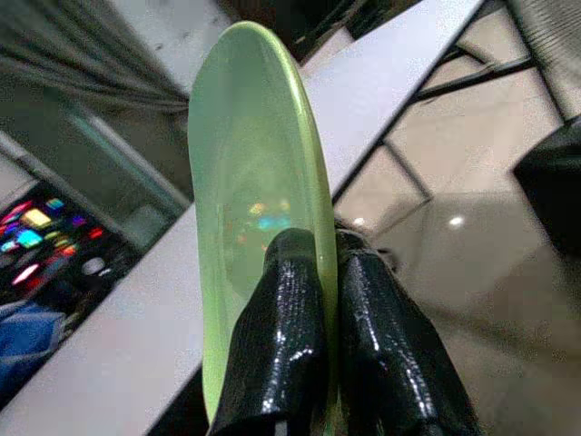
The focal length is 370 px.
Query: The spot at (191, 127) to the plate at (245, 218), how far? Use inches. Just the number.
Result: 2
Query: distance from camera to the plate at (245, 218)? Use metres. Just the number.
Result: 0.17
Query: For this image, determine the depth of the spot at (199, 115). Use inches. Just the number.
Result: 7
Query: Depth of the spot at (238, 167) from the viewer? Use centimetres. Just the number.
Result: 17
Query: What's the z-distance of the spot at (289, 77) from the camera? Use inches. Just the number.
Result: 3
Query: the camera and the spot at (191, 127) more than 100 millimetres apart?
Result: Yes
